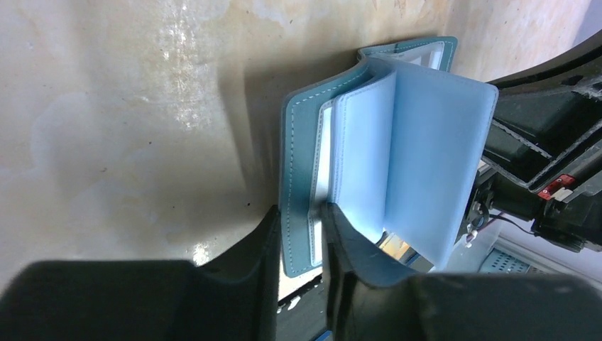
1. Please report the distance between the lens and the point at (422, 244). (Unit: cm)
I'd estimate 16.2 cm.
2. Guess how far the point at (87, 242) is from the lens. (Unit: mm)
Estimated at 95 mm.
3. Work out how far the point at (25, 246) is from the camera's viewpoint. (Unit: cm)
The point at (25, 246) sits about 8.4 cm away.
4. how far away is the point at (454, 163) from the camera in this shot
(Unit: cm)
The camera is 13.3 cm from the point at (454, 163).
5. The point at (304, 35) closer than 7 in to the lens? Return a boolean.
True
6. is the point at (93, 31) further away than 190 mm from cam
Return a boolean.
False
